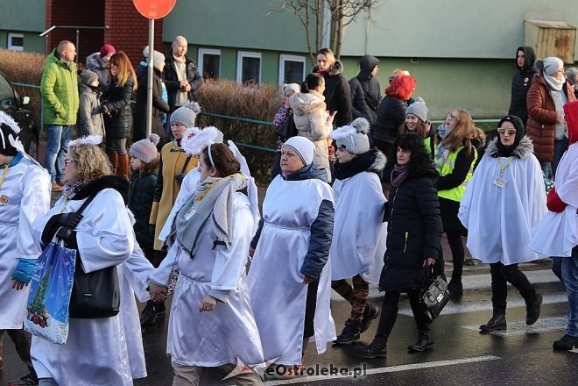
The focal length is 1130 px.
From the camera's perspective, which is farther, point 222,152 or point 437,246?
point 437,246

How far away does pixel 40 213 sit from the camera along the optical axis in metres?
7.41

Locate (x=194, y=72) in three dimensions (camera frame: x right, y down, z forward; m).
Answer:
(-1.40, -1.79, 16.78)

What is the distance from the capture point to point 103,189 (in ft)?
21.8

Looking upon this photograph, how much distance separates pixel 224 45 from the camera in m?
24.3

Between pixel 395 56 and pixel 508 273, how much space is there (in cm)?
1308

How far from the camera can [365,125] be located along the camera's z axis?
973 cm

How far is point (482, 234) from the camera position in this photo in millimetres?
10016

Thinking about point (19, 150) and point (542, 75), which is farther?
point (542, 75)

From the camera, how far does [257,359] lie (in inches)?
277

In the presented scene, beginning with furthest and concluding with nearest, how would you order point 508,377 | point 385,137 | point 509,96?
point 509,96
point 385,137
point 508,377

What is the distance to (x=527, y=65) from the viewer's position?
16.0 metres

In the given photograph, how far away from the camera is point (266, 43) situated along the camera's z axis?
912 inches

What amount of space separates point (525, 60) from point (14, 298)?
32.8 feet

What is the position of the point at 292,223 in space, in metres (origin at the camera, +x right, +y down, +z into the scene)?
(0.02, 0.21, 7.94)

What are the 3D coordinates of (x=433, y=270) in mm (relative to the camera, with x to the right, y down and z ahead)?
(1142, 615, 8938)

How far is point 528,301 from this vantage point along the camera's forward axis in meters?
9.88

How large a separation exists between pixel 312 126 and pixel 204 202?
6.10 metres

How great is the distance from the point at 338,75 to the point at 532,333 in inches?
226

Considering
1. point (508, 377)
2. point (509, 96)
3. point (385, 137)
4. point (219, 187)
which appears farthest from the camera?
point (509, 96)

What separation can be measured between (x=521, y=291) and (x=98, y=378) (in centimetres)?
450

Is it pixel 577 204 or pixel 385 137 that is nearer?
pixel 577 204

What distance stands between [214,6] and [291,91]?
11.0 metres
